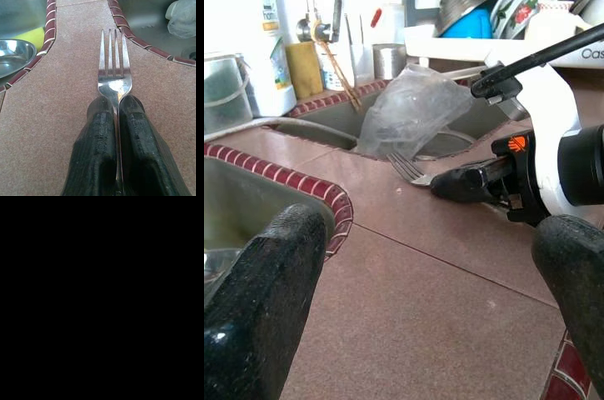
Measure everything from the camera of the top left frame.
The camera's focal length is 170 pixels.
Operator: Is it the silver fork at [115, 84] or the point at [172, 159] that's closer to the camera? Tell me briefly.
Robot: Closer: the point at [172, 159]
Operator: Estimate the distance that separates the silver fork at [115, 84] and the point at [166, 83]. A rough figure will do. Tell me briefly.
Robot: About 4 cm, straight-line.
Operator: Does the point at [166, 83] or the point at [11, 57] sit farther from the camera? Tell me briefly.
Robot: I think the point at [11, 57].
Operator: What's the depth to the point at [166, 8]? A rough figure will do. Tell me briefly.
Robot: I'd estimate 40 cm.
